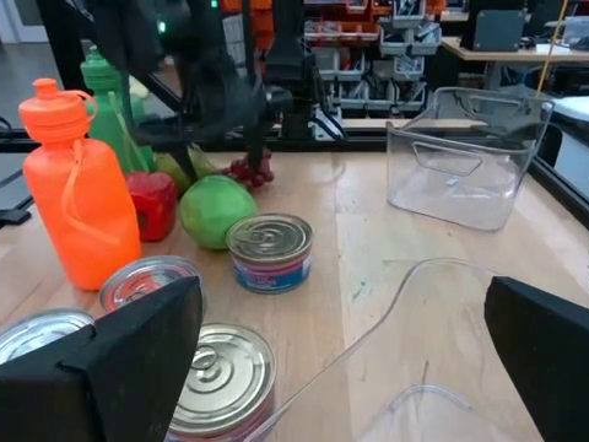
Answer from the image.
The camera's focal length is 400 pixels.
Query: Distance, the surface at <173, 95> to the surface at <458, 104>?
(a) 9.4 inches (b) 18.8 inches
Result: b
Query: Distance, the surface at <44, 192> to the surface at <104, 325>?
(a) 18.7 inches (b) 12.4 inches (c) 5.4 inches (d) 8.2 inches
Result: b
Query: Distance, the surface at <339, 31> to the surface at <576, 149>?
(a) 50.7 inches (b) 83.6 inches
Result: a
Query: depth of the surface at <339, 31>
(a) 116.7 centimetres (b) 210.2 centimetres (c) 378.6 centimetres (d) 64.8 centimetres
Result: b
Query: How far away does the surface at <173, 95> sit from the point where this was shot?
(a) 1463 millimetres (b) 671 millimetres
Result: b
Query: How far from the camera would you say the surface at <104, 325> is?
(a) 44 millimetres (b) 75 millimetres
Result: b
